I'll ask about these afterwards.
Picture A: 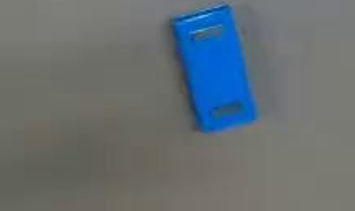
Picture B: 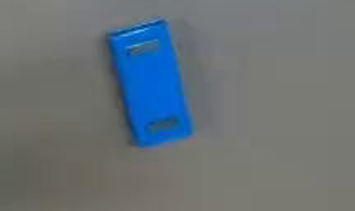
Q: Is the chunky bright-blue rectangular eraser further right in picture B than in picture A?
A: no
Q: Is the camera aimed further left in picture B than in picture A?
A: no
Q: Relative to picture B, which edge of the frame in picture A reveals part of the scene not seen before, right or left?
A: left
